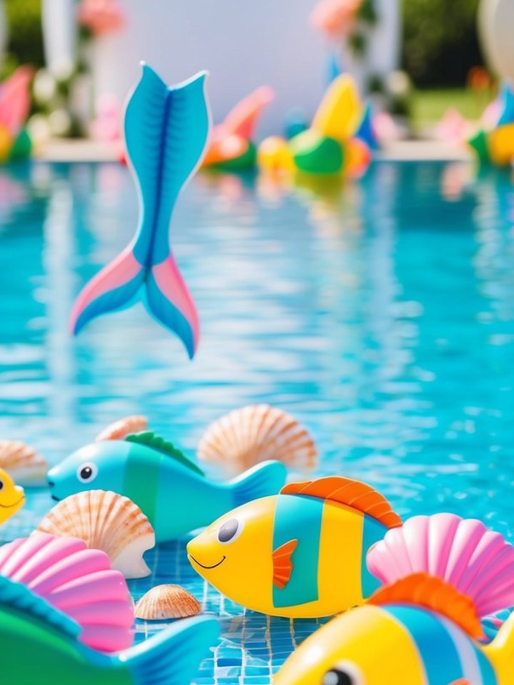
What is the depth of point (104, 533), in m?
3.12
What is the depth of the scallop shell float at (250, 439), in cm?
402.0
